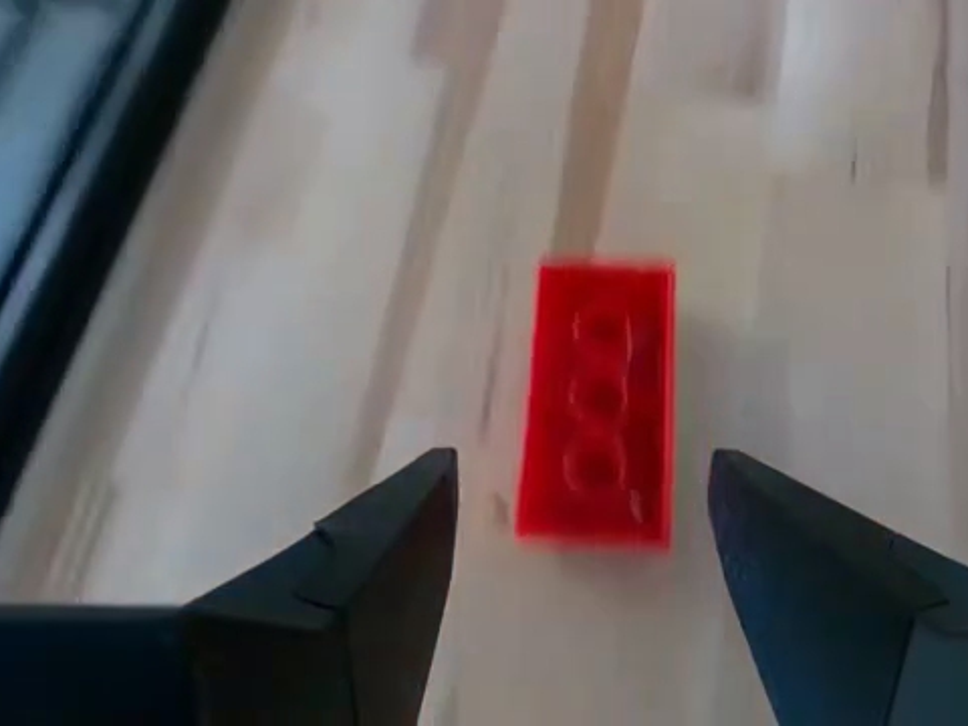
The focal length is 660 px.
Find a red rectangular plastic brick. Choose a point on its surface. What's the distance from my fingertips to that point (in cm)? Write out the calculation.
Where the fingertips would meet: pixel (595, 483), depth: about 11.0 cm
Red rectangular plastic brick: pixel (595, 493), depth: about 13.7 cm
Ahead = object depth - fingertip depth = 13.7 - 11.0 = 2.7 cm
Right of the fingertips: about 0.3 cm
Down from the fingertips: about 0.7 cm
Distance = sqrt(ahead^2 + right^2 + down^2) = sqrt(2.7^2 + 0.3^2 + 0.7^2) = 2.8 cm
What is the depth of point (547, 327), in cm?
15.0
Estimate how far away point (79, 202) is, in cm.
18.8
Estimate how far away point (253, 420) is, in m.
0.176
